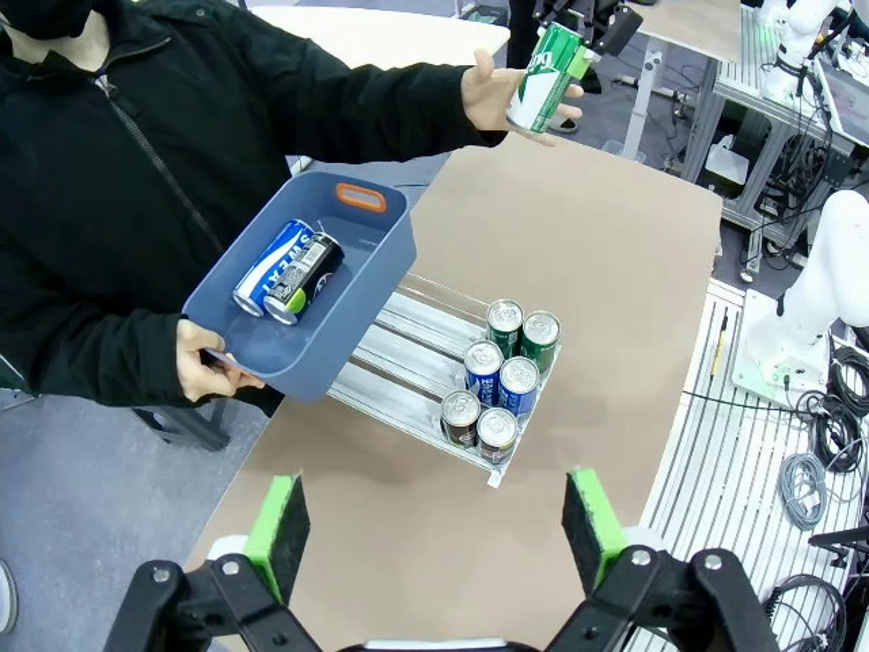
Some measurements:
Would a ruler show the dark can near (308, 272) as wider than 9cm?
Nope

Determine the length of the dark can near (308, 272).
12.7cm.

